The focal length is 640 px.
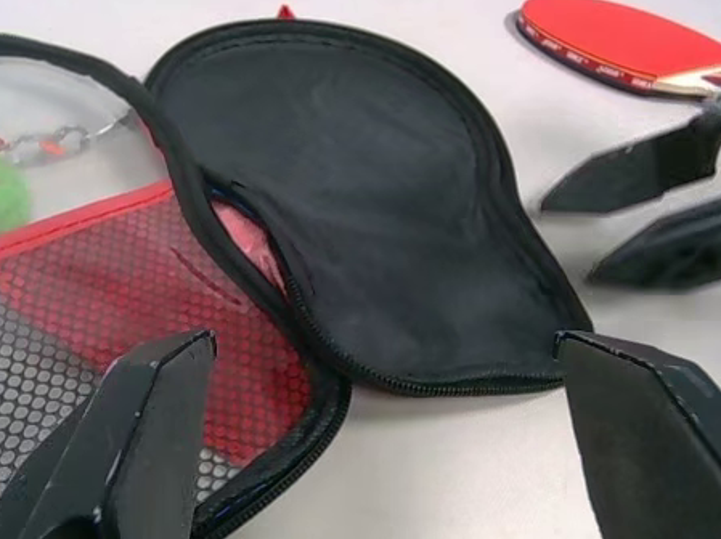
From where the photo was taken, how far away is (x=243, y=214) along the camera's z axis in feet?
0.76

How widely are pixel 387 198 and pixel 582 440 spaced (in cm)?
19.5

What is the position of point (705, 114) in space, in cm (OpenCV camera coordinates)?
(13.5, -6.0, 25.3)

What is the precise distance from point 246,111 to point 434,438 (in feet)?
0.63

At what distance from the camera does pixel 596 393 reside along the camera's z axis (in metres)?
0.09

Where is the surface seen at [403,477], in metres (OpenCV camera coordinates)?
(0.013, 0.061, 0.184)

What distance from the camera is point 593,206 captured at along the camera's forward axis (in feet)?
0.91

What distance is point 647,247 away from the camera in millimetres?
213

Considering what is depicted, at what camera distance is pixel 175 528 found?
0.247 feet

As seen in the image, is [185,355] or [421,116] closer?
[185,355]

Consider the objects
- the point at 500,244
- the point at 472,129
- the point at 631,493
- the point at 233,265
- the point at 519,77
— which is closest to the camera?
the point at 631,493

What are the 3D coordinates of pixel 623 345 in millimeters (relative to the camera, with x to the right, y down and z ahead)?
(37, 11, 89)

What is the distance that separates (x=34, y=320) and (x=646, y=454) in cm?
16.7

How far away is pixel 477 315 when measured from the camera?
237 millimetres

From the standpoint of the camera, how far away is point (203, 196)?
228 mm

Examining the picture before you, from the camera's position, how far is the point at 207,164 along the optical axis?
0.884 ft

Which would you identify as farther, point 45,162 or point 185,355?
point 45,162

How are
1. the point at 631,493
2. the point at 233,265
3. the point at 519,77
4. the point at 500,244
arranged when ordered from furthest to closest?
the point at 519,77, the point at 500,244, the point at 233,265, the point at 631,493

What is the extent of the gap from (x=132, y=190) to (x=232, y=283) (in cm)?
6.2

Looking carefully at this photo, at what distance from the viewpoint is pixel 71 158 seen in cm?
26.7

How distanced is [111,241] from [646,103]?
0.37 m

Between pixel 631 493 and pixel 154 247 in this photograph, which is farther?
pixel 154 247
